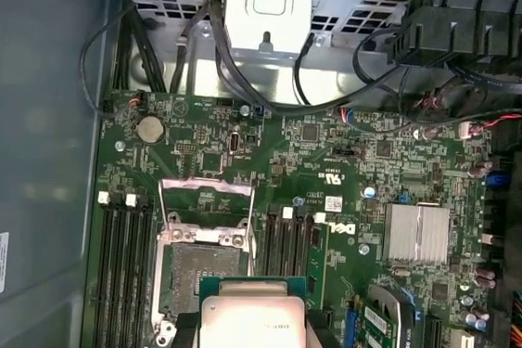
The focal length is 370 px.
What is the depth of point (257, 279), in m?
0.159
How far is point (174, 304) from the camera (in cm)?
27.9
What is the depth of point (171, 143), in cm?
28.6
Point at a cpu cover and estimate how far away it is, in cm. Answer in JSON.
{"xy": [207, 186], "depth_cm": 28.4}
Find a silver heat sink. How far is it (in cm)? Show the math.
Position in the image: (418, 232)
Opposite edges: (385, 232), (448, 235)
Size in pixels = sqrt((448 - 385)^2 + (235 - 232)^2) = 63 px
True size: about 4.7 cm
Depth = focal length * true size / size in pixels = 370 * 4.7 / 63 = 27.6 cm
